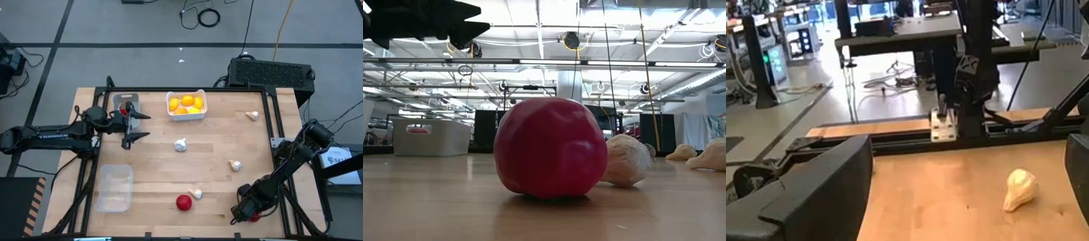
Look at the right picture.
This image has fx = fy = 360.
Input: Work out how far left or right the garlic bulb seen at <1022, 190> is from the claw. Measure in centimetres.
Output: 10.9 centimetres to the right.
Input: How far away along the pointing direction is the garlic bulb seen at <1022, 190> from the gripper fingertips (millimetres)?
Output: 340 millimetres.
